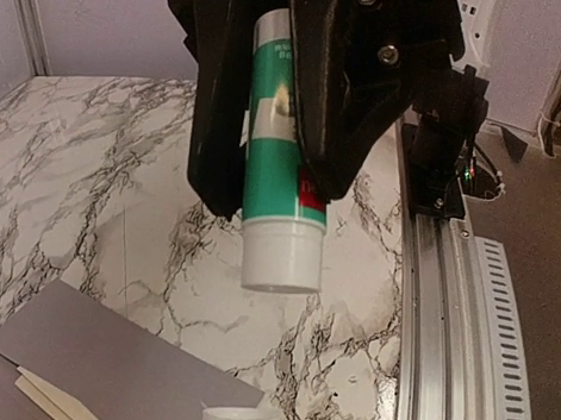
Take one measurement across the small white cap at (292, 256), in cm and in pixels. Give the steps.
Actual size ≈ 1.7 cm
Opposite edges: (243, 255), (322, 257)
Apparent size = √((322 - 243)² + (257 - 255)²) = 79 px
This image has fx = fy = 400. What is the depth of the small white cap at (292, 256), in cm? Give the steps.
Depth = focal length × actual size / apparent size = 400 × 1.7 / 79 = 8.6 cm
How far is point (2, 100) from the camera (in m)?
0.644
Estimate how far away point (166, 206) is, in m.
0.421
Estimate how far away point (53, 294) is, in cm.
34.1
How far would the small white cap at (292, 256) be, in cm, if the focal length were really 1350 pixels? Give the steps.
Depth = focal length × actual size / apparent size = 1350 × 1.7 / 79 = 29.1 cm
